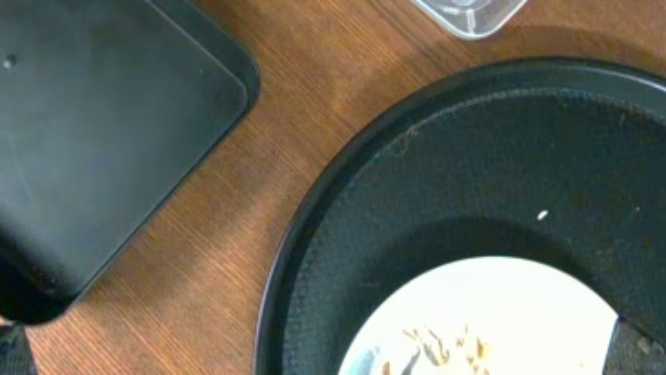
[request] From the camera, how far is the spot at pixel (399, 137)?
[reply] Around 35.6 cm.
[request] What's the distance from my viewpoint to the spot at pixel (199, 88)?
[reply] 35.0 cm.
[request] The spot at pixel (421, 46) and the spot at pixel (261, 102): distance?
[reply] The distance is about 10.6 cm.
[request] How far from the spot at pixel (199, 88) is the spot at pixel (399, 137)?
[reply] Close to 12.4 cm.
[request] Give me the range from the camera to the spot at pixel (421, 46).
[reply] Roughly 36.7 cm from the viewpoint.
